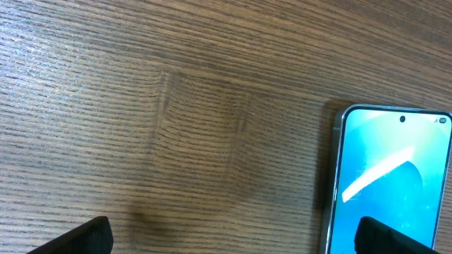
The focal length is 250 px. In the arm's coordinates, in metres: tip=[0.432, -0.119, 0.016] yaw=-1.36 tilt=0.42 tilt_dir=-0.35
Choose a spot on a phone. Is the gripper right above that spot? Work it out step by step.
Phone: at (393, 140)
Spot straight below the gripper: (221, 205)
Gap right in the picture ≈ 0.089 m
Gap up in the picture ≈ 0.031 m
Picture right, in the arm's axes = (cos(yaw), sin(yaw)) = (cos(-1.36), sin(-1.36)) = (0.209, -0.978)
Picture up, in the arm's axes = (-sin(yaw), cos(yaw)) = (0.978, 0.209)
Move = gap right × picture right + gap up × picture up = 0.089 × (0.209, -0.978) + 0.031 × (0.978, 0.209) = (0.049, -0.081) m
Goal = tip + move = (0.432, -0.119) + (0.049, -0.081) = (0.481, -0.200) m
Length of the move = √(0.049² + (-0.081)²) = 0.095 m
Lined up (within 0.02 m)? 0.095 ≥ 0.02, so no
